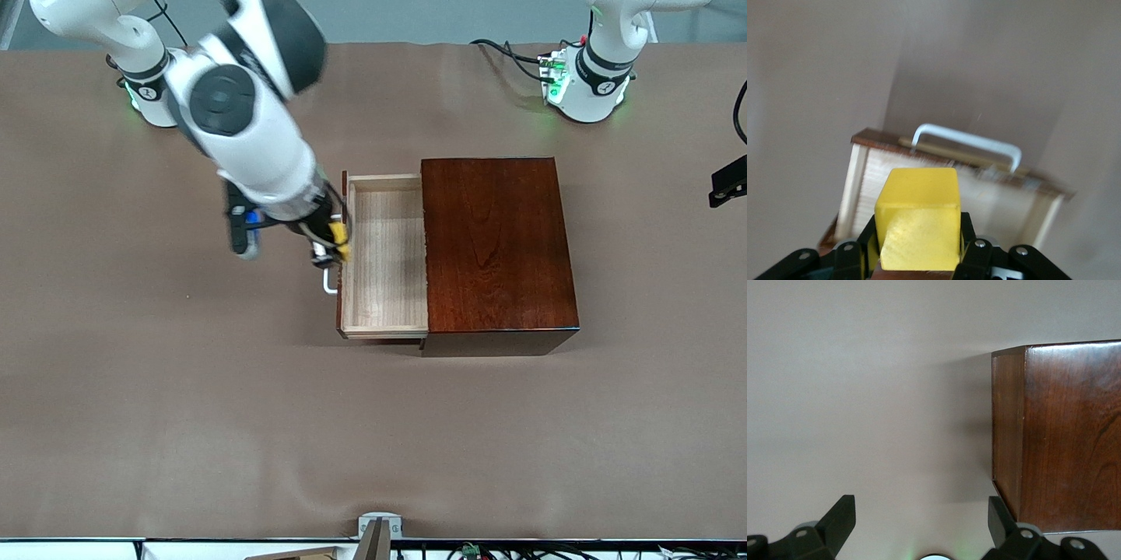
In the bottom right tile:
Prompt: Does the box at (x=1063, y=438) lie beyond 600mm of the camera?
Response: no

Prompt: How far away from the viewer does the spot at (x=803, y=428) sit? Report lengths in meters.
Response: The spot at (x=803, y=428) sits about 0.590m away.

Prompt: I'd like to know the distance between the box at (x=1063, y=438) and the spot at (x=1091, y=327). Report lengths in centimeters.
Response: They're about 33.4cm apart.

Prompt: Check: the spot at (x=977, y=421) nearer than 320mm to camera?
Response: no

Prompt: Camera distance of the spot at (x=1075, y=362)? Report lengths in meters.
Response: 0.347m from the camera.

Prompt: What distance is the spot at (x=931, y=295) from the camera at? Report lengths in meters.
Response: About 0.514m from the camera.

